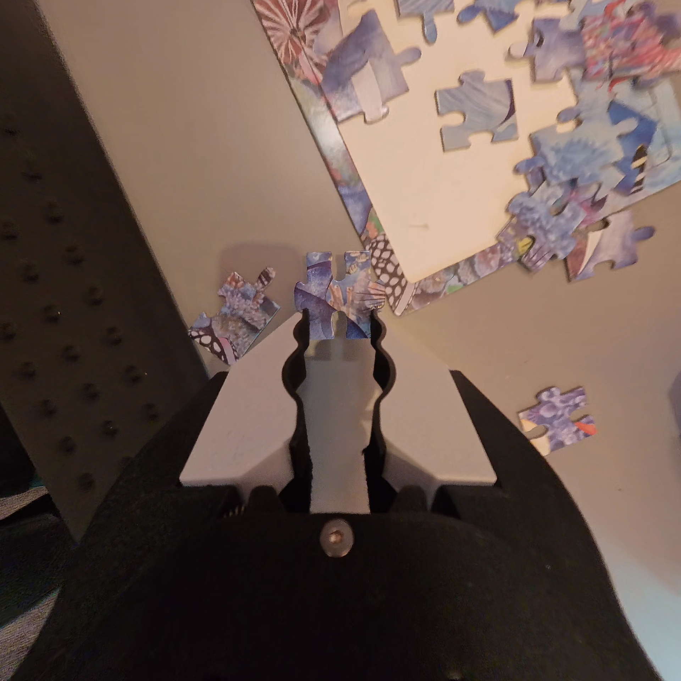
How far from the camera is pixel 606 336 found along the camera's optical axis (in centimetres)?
18.9

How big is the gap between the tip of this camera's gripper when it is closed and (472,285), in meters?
0.09

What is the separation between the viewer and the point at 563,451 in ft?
0.63

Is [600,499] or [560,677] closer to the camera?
[560,677]

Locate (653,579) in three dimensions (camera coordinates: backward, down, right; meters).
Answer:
(-0.205, 0.171, 0.224)

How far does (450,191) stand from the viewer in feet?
0.57

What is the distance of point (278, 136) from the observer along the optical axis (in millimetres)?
166

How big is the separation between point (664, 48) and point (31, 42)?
356mm

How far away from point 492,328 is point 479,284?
0.096ft

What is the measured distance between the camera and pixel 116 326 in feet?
0.49

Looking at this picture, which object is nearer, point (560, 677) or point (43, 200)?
point (560, 677)

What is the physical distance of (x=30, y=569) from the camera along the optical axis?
0.799 ft

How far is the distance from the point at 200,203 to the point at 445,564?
0.19 metres

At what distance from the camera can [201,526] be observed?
0.05 m

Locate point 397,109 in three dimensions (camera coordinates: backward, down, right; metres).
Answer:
(-0.169, -0.136, 0.034)

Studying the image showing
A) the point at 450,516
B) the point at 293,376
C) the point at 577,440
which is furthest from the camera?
the point at 577,440

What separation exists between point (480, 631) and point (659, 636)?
0.32m

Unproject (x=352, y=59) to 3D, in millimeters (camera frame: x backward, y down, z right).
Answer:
(-164, -162, 7)

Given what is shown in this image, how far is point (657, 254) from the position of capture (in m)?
0.19

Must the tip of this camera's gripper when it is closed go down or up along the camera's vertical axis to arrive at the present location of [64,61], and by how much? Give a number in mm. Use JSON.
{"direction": "up", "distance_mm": 137}

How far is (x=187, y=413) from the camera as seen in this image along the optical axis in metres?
0.08

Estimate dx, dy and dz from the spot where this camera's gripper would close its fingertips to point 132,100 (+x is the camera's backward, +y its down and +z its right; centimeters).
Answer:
(-0.6, -11.8, -11.6)

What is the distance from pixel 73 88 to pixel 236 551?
0.24 m

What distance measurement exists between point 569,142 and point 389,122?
11.1cm

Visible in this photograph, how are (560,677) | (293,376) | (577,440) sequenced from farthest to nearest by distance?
1. (577,440)
2. (293,376)
3. (560,677)

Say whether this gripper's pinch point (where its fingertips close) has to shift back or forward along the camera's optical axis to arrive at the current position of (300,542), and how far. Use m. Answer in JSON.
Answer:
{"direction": "back", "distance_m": 0.104}

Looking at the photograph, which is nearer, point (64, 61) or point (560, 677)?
point (560, 677)
